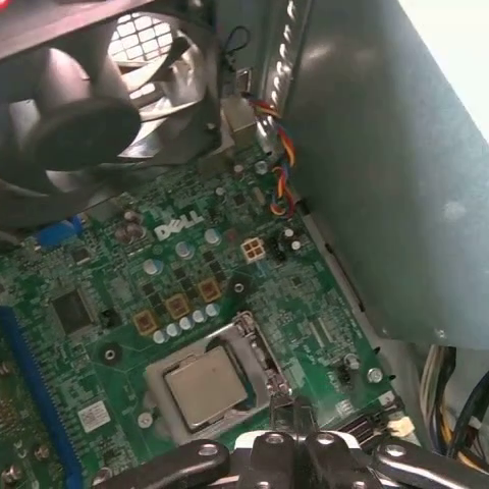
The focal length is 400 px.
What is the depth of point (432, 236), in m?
0.134
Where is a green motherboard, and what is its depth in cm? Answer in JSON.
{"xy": [199, 256], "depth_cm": 22.4}
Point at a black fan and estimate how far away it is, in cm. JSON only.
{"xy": [56, 113], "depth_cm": 11.2}
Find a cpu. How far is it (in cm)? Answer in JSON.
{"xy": [206, 391], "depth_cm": 20.5}
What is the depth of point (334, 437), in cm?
11.1
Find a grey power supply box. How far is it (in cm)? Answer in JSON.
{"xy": [452, 153], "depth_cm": 10.6}
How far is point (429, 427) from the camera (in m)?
0.212
